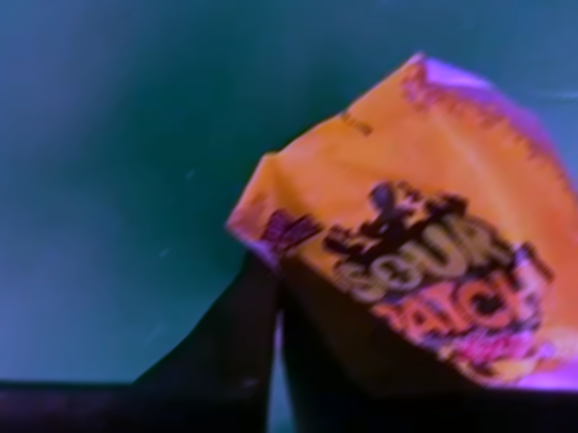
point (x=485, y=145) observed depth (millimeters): 103
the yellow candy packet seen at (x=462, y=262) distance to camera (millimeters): 103
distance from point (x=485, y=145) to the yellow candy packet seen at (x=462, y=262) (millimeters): 23
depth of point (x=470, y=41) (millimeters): 104
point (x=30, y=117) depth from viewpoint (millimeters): 90
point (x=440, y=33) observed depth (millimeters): 102
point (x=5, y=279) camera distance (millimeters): 100
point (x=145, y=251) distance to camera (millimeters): 105
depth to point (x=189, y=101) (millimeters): 96
